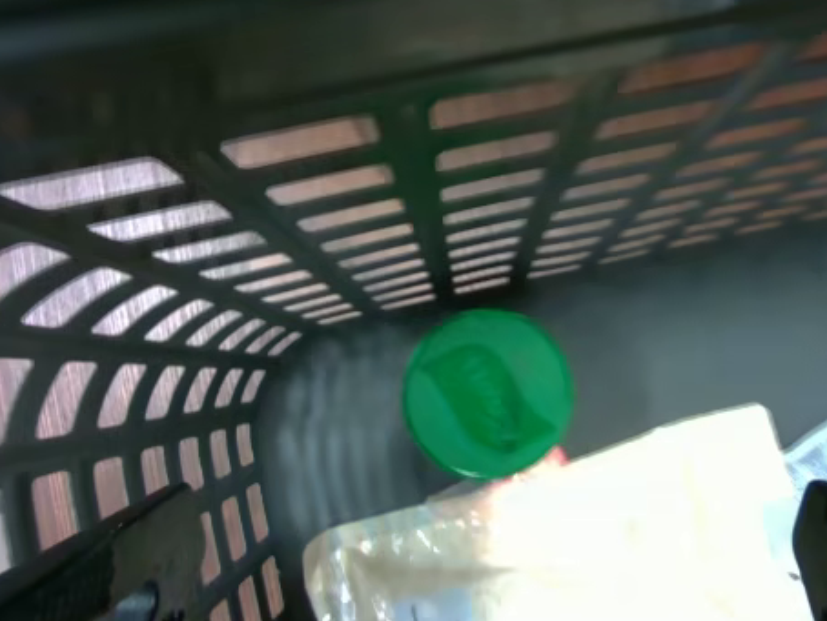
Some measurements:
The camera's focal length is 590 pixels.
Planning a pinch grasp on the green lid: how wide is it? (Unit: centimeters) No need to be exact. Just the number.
6
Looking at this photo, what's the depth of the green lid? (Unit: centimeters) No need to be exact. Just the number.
22
